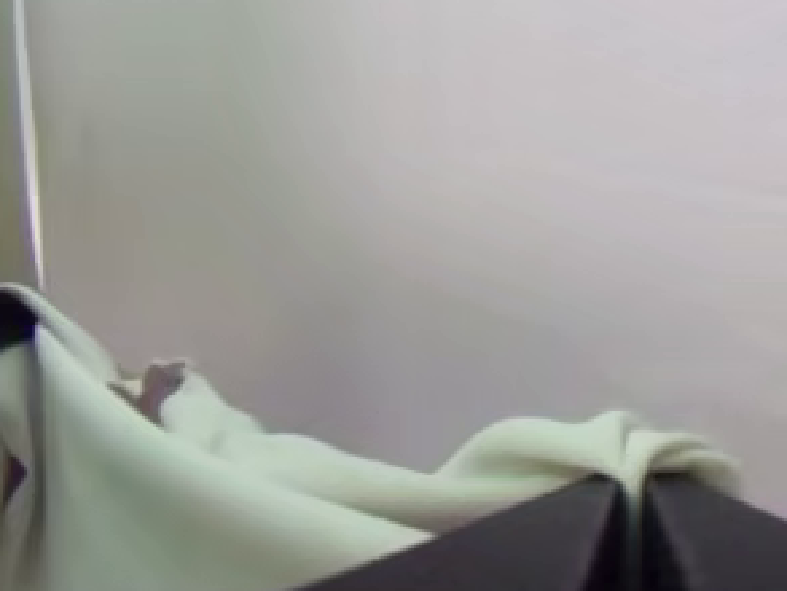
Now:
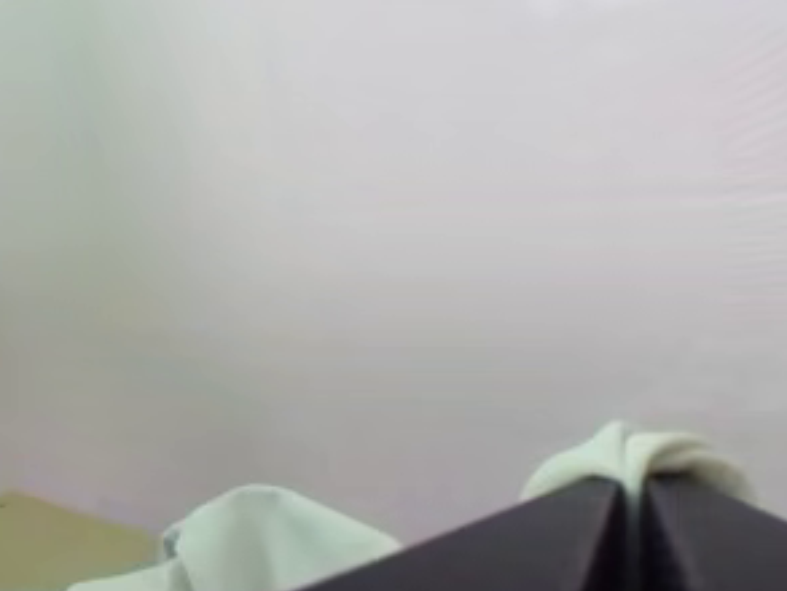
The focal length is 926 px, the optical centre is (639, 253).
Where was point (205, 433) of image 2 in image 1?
[290, 334]
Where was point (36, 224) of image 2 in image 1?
[158, 100]
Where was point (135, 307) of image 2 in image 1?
[246, 200]
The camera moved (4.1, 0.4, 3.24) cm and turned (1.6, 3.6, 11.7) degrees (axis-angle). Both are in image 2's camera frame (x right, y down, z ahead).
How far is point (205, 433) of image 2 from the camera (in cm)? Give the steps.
In image 1: (290, 334)
Lens distortion: too large to triangulate
Estimated depth ≈ 75.2 cm
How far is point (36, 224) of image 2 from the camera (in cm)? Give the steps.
In image 1: (158, 100)
Lens distortion: too large to triangulate
Estimated depth ≈ 77.4 cm
